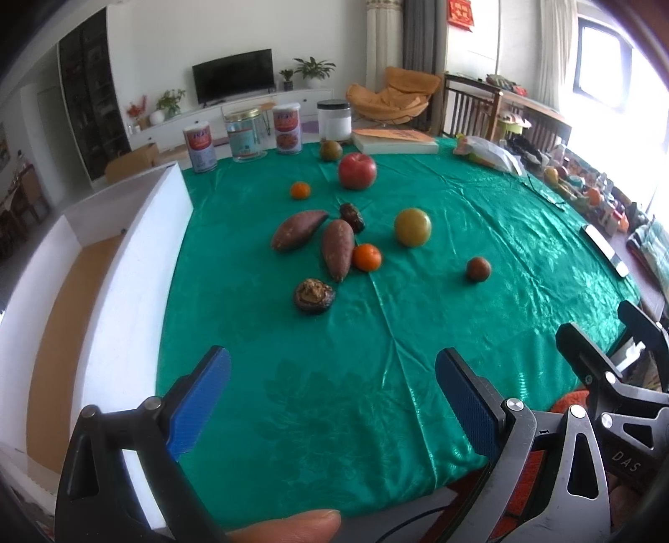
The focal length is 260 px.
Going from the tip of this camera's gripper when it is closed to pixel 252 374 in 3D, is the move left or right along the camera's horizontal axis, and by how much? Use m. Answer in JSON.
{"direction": "left", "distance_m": 0.071}

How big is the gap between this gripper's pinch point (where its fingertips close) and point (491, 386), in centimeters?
8.1

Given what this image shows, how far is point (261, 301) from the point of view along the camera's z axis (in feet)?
0.906

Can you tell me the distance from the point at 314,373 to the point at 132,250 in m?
0.216

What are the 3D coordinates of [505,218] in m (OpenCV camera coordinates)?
(0.314, -0.103, 0.380)

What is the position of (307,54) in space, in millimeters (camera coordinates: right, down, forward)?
(-256, -2467, 2081)

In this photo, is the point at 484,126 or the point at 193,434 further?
the point at 484,126

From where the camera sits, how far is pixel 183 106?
2126 millimetres

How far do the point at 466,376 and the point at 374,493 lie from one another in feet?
0.472

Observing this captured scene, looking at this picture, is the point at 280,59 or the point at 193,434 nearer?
the point at 193,434

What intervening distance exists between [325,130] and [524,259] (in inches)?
20.47

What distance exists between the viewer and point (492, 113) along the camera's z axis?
146.6 cm

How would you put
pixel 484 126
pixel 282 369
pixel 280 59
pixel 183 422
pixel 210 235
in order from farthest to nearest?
pixel 280 59, pixel 484 126, pixel 210 235, pixel 282 369, pixel 183 422

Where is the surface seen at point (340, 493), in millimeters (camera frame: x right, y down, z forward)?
(7, 165, 144)

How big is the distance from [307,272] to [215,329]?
0.410 ft

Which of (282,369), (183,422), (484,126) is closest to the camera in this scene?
(183,422)

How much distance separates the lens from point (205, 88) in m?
2.060

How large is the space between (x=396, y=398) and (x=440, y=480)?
0.283ft

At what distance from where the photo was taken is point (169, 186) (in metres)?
0.310

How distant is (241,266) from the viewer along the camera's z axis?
0.314 m

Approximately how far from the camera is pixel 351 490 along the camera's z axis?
0.474ft

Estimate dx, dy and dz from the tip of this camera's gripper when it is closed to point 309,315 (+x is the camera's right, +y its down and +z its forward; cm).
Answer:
(-2.1, 0.6, 12.9)

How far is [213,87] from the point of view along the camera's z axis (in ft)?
6.843

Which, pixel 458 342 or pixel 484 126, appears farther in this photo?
pixel 484 126

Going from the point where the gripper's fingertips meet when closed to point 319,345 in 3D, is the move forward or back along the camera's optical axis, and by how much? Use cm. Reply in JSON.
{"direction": "forward", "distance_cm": 10.5}

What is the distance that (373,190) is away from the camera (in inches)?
17.18

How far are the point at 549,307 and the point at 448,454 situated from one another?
23.5 cm
